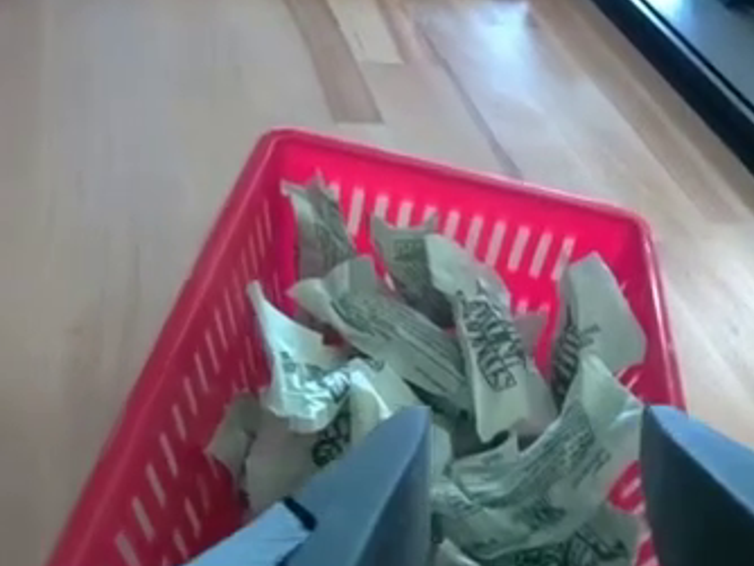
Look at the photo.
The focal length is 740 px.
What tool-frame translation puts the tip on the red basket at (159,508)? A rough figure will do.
Left: 3 inches, down: 1 inch and forward: 1 inch.
